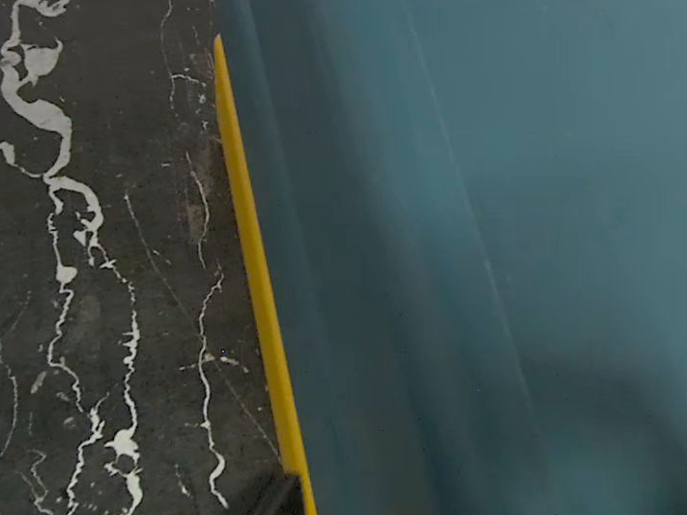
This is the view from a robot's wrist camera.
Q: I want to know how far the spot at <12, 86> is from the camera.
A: I'd say 33.2 centimeters.
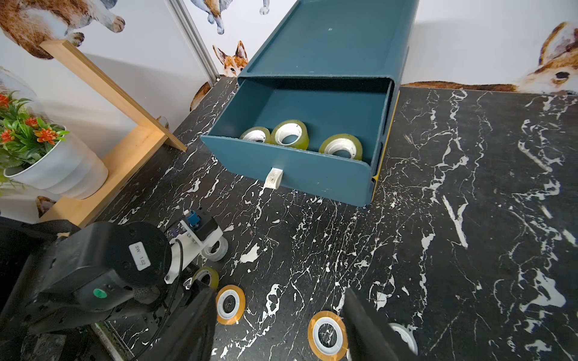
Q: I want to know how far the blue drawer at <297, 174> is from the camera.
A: I'd say 20.9 centimeters.
